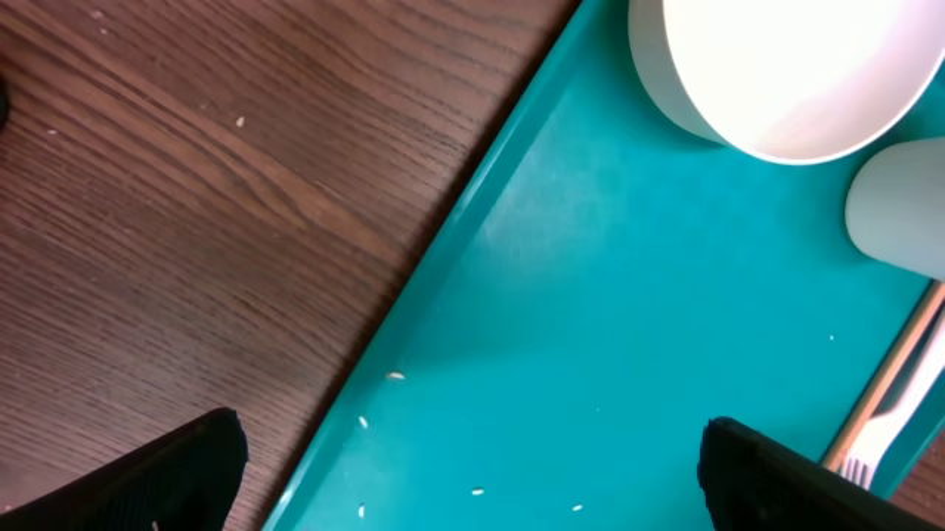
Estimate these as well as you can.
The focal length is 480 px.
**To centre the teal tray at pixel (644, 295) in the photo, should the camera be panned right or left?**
Right.

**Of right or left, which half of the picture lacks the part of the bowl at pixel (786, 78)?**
Left.

